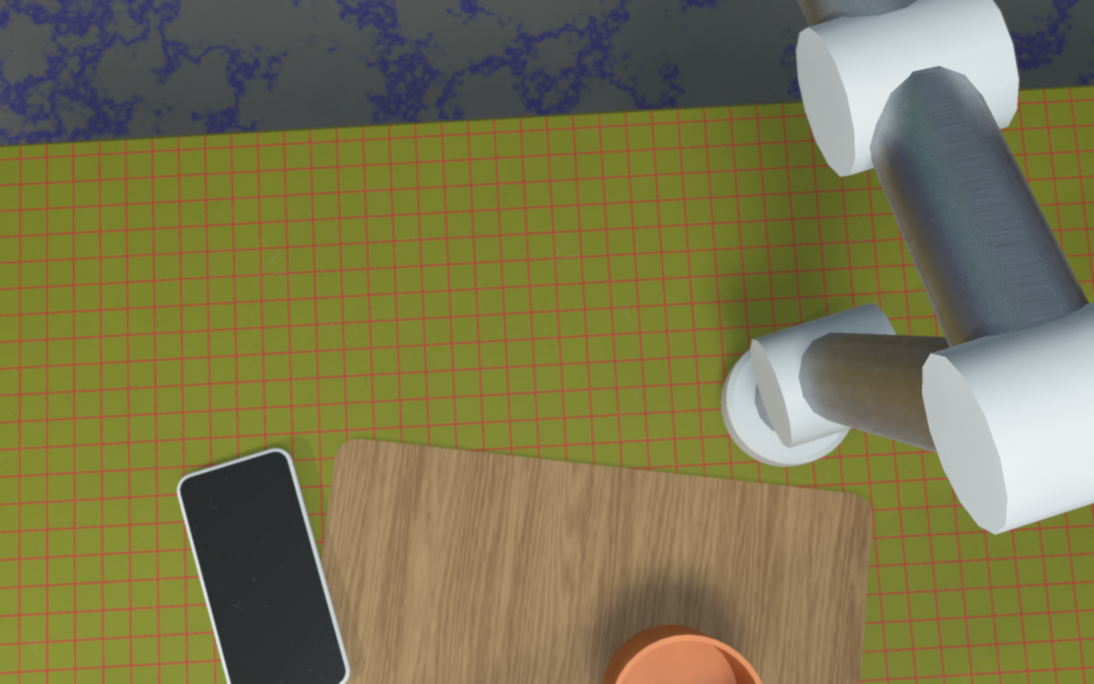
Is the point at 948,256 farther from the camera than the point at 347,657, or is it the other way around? The point at 347,657
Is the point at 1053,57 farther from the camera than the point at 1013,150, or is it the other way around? The point at 1053,57
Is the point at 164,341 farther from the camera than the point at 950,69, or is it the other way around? The point at 164,341
